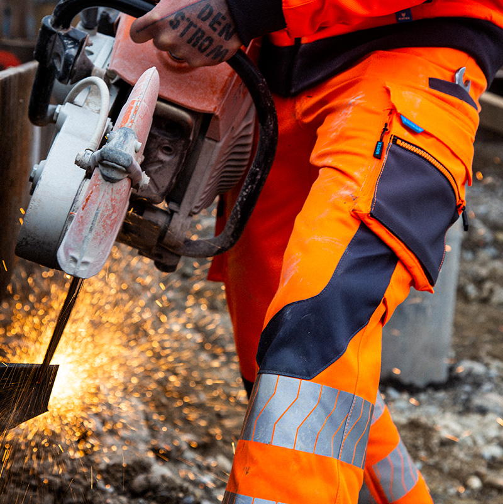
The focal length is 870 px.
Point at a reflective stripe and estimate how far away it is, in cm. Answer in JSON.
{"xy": [308, 418], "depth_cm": 119.9}
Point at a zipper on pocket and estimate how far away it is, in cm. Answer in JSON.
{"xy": [431, 161], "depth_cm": 133.7}
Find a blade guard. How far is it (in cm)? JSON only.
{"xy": [110, 188], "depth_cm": 126.7}
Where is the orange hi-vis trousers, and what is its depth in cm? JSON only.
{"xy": [343, 274], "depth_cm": 125.8}
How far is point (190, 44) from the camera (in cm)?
138.6
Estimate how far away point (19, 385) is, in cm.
153.7
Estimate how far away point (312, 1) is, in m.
1.322
